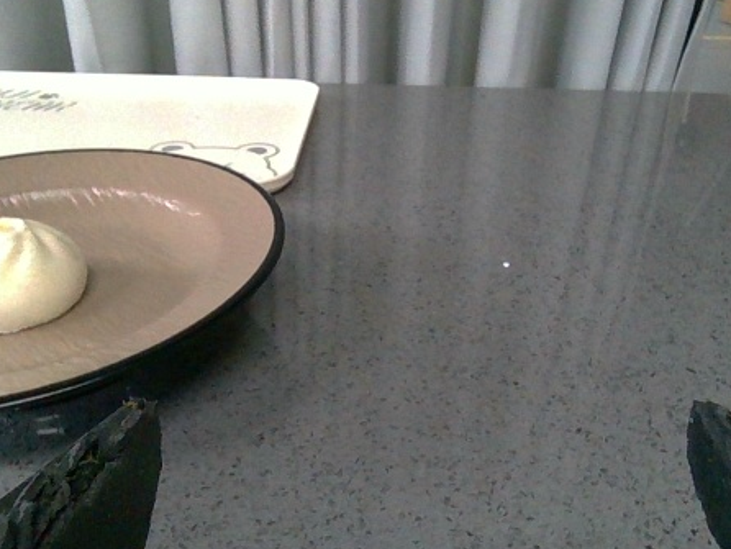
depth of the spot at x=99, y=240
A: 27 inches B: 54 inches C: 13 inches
C: 13 inches
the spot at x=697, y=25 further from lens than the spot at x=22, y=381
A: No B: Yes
B: Yes
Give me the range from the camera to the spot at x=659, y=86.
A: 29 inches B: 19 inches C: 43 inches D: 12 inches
A: 29 inches
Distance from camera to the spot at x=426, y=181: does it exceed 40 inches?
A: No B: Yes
A: No
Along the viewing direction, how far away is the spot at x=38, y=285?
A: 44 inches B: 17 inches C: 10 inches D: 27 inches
C: 10 inches
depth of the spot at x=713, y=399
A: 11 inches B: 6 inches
A: 11 inches
